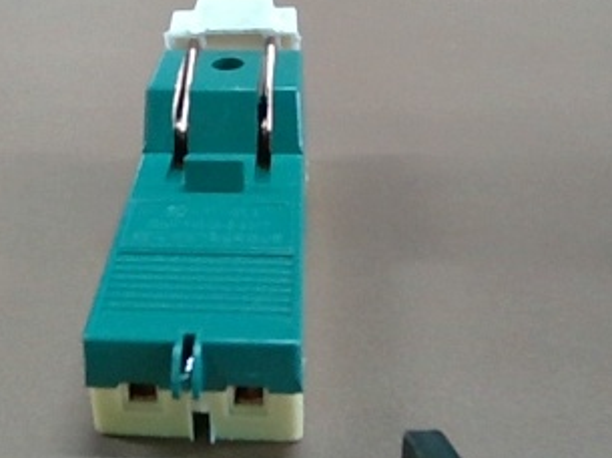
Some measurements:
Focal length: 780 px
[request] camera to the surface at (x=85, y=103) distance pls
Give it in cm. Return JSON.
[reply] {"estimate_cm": 29.7}
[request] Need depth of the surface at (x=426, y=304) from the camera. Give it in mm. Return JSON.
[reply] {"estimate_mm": 201}
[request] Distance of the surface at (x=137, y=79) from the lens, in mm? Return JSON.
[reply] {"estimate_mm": 318}
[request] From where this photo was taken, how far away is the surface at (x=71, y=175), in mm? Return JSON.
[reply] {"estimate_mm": 253}
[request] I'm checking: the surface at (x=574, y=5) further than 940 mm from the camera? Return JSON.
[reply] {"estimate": false}
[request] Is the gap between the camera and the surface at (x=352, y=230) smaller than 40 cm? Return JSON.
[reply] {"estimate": true}
